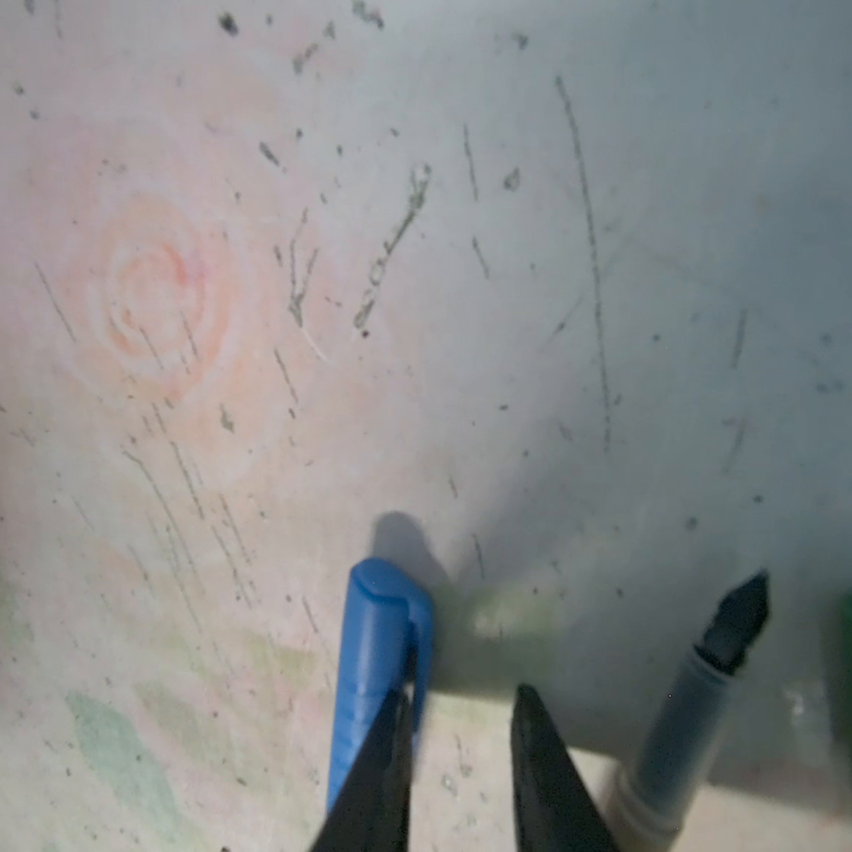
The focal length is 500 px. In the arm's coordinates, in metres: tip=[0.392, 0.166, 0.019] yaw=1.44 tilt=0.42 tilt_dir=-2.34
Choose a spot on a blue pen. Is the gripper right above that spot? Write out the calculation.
Blue pen: at (385, 645)
Where the gripper would land: (460, 691)
Gap right in the image ≈ -0.012 m
Gap up in the image ≈ 0.014 m
Image right, in the arm's axes = (cos(yaw), sin(yaw)) = (cos(1.44), sin(1.44)) = (0.130, 0.991)
Image up, in the arm's axes = (-sin(yaw), cos(yaw)) = (-0.991, 0.130)
Move = gap right × image right + gap up × image up = -0.012 × (0.130, 0.991) + 0.014 × (-0.991, 0.130) = (-0.015, -0.010) m
New position = tip + move = (0.392, 0.166) + (-0.015, -0.010) = (0.377, 0.156) m
Distance to move = √((-0.015)² + (-0.010)²) = 0.018 m
Lined up (within 0.02 m)? 0.018 < 0.02, so yes
